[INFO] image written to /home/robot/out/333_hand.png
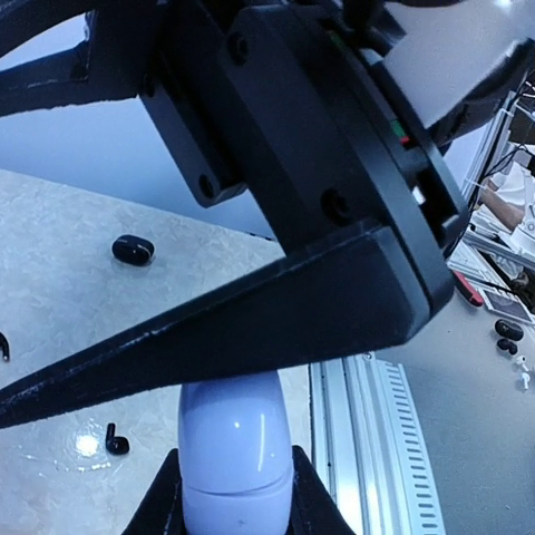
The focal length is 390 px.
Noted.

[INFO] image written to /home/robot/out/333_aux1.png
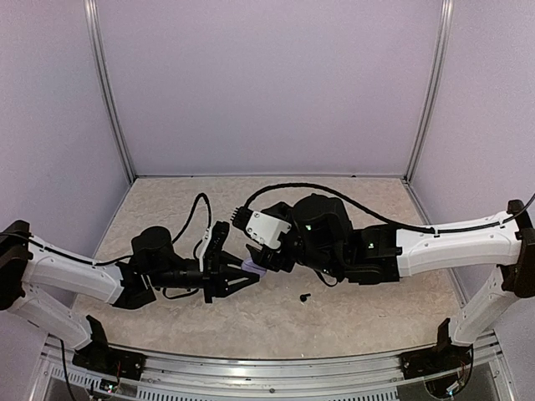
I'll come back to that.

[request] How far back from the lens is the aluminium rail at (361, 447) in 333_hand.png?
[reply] Approx. 33.3 cm.
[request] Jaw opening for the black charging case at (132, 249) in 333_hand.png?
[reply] Approx. 3.9 cm.
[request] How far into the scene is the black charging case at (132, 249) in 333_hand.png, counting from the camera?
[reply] Approx. 50.0 cm.
